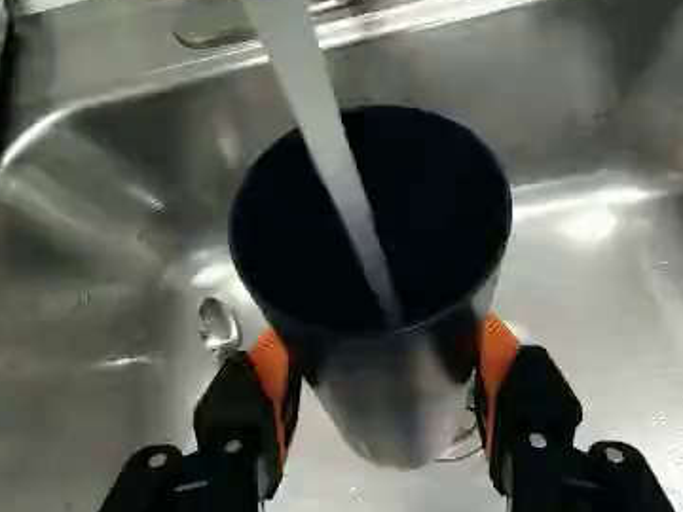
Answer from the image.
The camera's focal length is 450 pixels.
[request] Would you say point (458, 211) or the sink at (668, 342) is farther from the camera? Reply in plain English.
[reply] The sink at (668, 342), it's more distant.
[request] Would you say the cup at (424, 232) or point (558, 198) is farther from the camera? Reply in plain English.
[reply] Point (558, 198), it's more distant.
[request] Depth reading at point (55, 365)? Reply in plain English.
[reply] Somewhere near 13.3 in.
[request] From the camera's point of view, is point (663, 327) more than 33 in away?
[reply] No
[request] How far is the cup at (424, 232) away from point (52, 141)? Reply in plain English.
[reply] I get 12.0 in.
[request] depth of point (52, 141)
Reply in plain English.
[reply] 13.2 in from the camera.
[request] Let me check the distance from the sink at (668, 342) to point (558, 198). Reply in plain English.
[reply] I get 6.2 in.
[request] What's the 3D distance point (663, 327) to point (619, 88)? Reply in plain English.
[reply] That's roughly 7.9 in.
